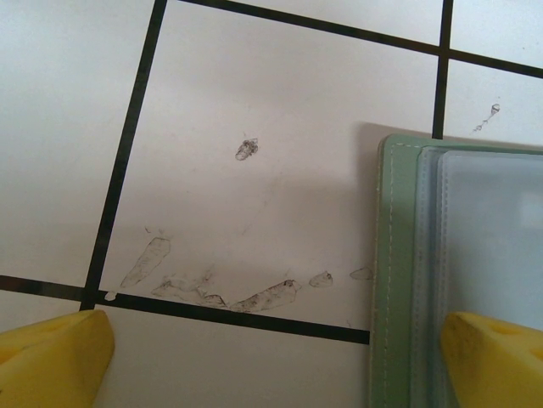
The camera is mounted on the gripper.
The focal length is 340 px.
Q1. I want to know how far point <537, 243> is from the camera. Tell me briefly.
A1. About 10.6 cm.

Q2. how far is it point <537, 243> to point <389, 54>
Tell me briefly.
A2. Approximately 7.9 cm.

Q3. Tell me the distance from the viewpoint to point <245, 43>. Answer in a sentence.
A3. That's 11.2 cm.

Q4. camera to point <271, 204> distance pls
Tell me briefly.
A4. Around 10.5 cm.

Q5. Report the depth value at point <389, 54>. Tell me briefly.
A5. Close to 11.6 cm.

